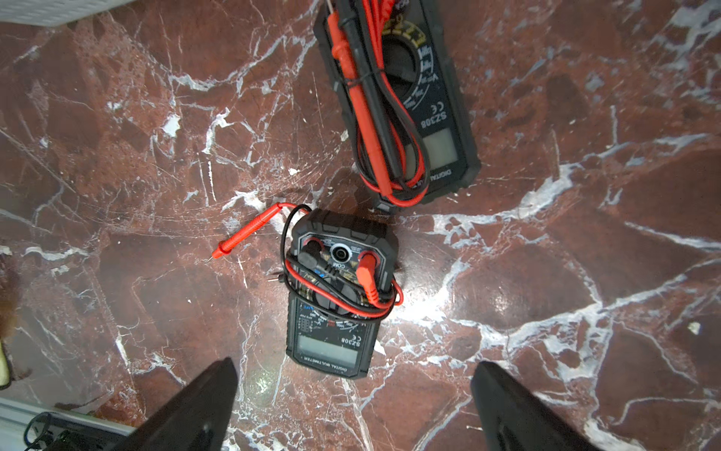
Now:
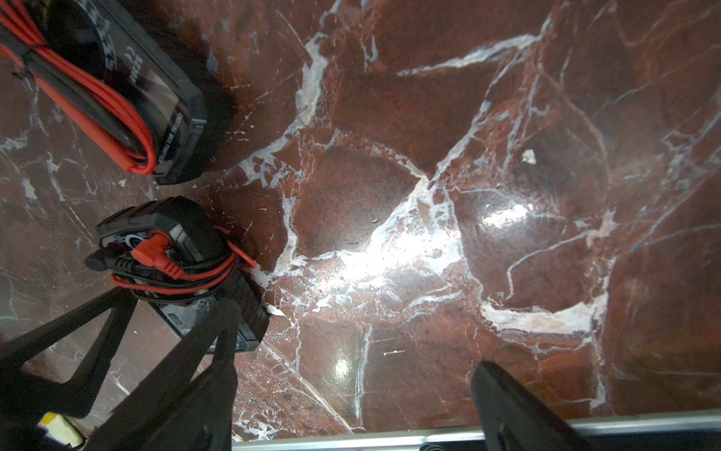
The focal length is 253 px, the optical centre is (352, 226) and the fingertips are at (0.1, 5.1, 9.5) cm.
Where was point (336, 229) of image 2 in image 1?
[491, 306]
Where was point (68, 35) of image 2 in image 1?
[391, 66]
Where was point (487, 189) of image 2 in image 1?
[647, 335]
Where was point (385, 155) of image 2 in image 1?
[576, 272]
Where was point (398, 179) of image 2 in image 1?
[575, 294]
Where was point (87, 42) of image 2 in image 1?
[403, 79]
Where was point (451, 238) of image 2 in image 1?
[594, 358]
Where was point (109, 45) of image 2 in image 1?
[422, 91]
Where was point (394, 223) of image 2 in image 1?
[550, 325]
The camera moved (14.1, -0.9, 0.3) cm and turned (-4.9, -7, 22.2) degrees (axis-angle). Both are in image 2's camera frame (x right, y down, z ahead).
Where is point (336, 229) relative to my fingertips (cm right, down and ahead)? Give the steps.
Same point in image 1: (491, 306)
Lens distortion: small
Without the rotation = (491, 306) rotated by (4.9, 7, -22.2) degrees = (549, 221)
Parallax in x = 549 − 336 = 213 px
Pixels from centre = 549 − 352 = 197 px
Depth = (focal length × move right − pixels from centre × move ahead) / parallax = (253 × 14.1 − 197 × 0.3) / 213 = (3567.3 − 59.1) / 213 = 3508.2 / 213 = 16.5 cm
Right of the camera = (x − centre x) × depth / focal length = (336 − 352) × 16.5 / 253 = -1.0 cm
Down from the camera = (y − centre y) × depth / focal length = (229 − 226) × 16.5 / 253 = 0.2 cm
From the fingertips = (right, down, depth) − fingertips = (-1.0, 0.2, 16.5) − (0.1, 5.1, 9.5) = (-1.1, -4.9, 7.0) cm
Between the fingers? no
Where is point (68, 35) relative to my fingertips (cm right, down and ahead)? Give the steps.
Same point in image 1: (391, 66)
Lens distortion: small
Without the rotation = (391, 66) rotated by (4.9, 7, -22.2) degrees = (353, 23)
Parallax in x = 353 − 68 = 285 px
Pixels from centre = 353 − 352 = 1 px
Depth = (focal length × move right − pixels from centre × move ahead) / parallax = (253 × 14.1 − 1 × 0.3) / 285 = (3567.3 − 0.3) / 285 = 3567 / 285 = 12.5 cm
Right of the camera ≈ -14.0 cm
Down from the camera ≈ -8.8 cm
From the fingertips = (right, down, depth) − fingertips = (-14.0, -8.8, 12.5) − (0.1, 5.1, 9.5) = (-14.1, -13.9, 3.0) cm
Between the fingers? no
